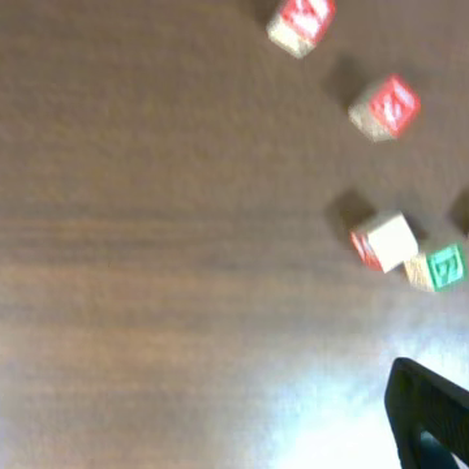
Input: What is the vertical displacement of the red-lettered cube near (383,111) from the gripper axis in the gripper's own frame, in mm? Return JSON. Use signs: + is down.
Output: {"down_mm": -20}
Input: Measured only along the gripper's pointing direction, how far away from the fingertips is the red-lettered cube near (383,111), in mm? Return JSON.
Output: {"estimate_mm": 233}
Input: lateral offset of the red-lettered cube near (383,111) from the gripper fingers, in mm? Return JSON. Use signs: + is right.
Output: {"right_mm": 134}
